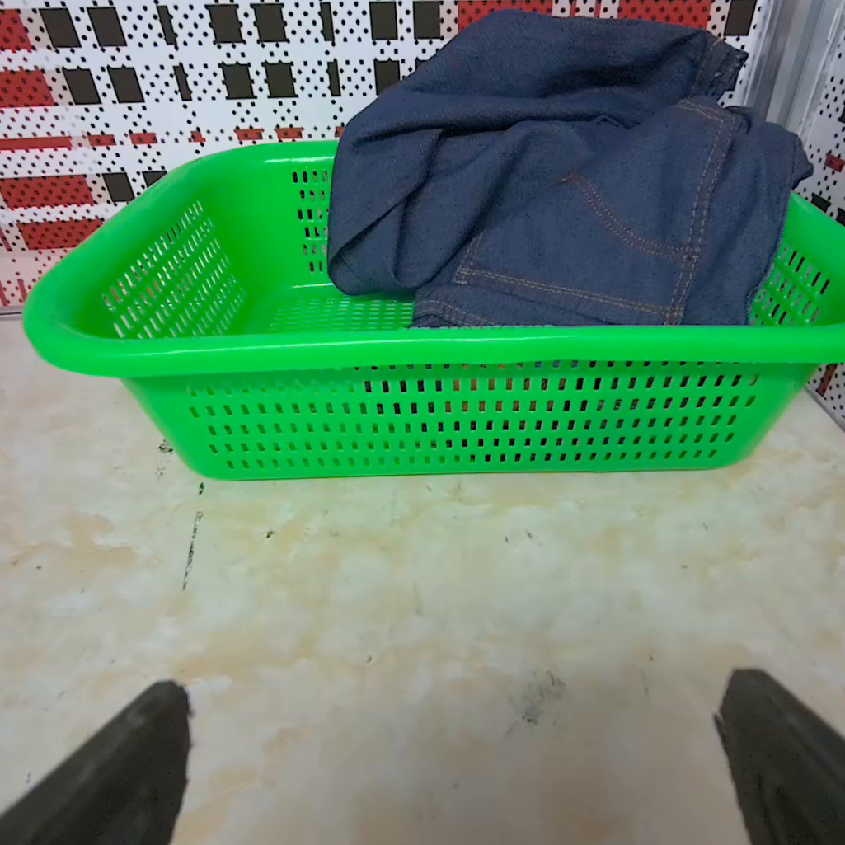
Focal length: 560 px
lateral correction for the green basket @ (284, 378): left
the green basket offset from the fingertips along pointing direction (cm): 14.7
